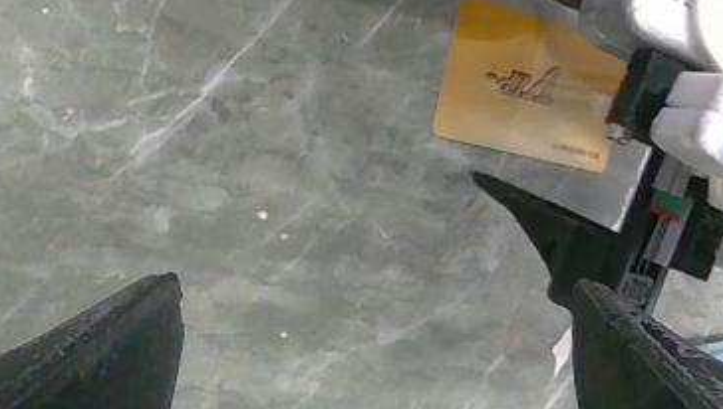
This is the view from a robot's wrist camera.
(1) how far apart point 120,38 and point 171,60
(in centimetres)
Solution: 1.7
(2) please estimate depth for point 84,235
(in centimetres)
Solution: 27.7
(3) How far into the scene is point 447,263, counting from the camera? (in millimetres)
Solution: 333
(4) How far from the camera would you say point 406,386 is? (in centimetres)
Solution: 33.5
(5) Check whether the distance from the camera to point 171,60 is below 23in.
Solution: Yes.
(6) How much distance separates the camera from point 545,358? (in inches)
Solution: 14.2
